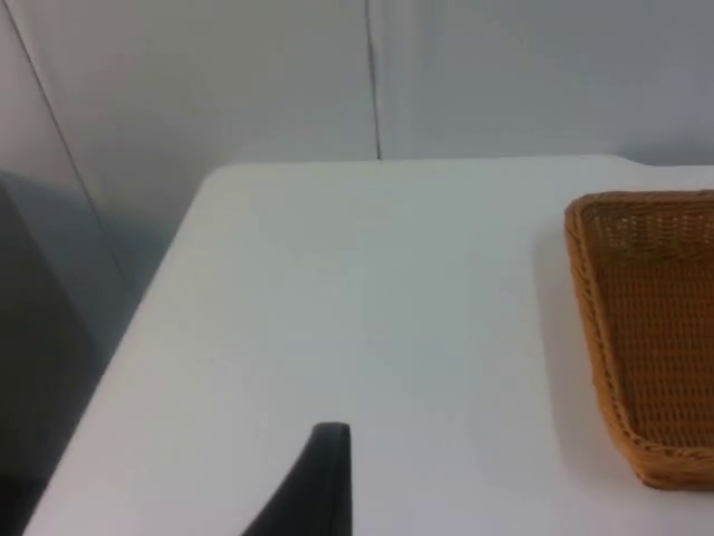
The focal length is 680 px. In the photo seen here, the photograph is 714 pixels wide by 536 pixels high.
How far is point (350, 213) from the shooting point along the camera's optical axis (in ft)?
2.470

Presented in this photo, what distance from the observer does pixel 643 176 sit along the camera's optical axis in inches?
29.80

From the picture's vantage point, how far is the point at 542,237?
2.280 ft

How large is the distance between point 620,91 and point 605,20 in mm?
83

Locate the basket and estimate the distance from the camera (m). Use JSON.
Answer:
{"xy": [653, 324], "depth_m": 0.579}

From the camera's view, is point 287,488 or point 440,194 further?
point 440,194

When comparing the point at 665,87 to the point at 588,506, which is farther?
the point at 665,87

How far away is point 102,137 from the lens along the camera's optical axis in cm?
84.3

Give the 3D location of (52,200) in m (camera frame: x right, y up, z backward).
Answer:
(-0.410, 0.107, -0.917)

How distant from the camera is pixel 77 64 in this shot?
778mm

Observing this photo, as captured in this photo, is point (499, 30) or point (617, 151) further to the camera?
point (617, 151)

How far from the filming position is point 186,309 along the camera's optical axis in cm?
65.8

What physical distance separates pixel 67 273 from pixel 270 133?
0.405m

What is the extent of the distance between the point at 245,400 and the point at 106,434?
4.44 inches

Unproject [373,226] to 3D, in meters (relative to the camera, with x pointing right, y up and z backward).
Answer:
(0.012, 0.059, -0.732)

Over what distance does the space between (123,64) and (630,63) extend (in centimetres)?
55.1

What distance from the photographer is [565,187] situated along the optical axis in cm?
75.6

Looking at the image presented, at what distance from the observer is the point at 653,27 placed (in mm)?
696
